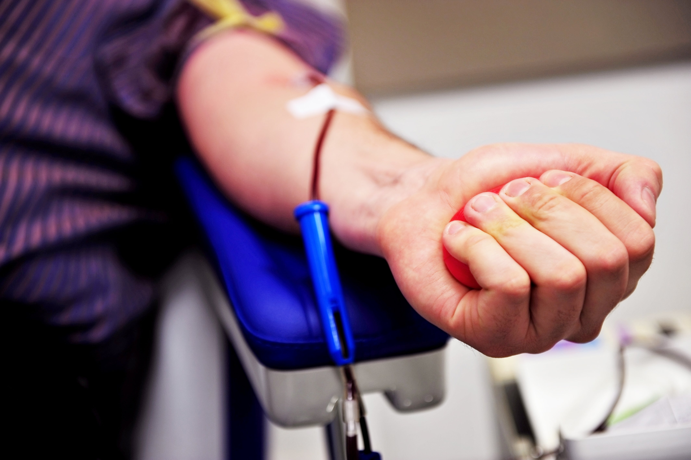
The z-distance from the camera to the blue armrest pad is 12 in.
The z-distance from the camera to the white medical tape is 15 in.
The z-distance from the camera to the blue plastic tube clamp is 12 in.
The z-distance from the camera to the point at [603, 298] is 9 in.
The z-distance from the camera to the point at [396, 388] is 12 in.
